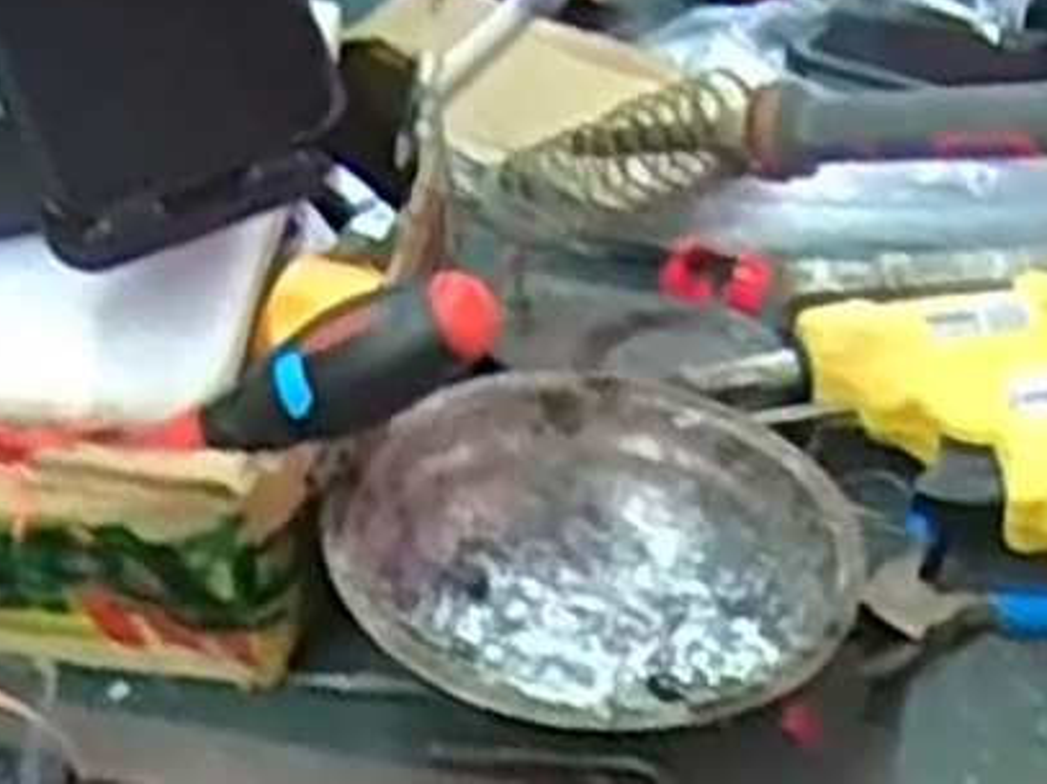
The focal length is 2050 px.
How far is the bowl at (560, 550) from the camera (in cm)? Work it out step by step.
Edges: (324, 494), (860, 602)
Real size ≈ 13.7 cm
Apparent size = √((860 - 324)² + (602 - 494)²) = 547 px
Depth = focal length × real size / apparent size = 2050 × 13.7 / 547 = 51.3 cm
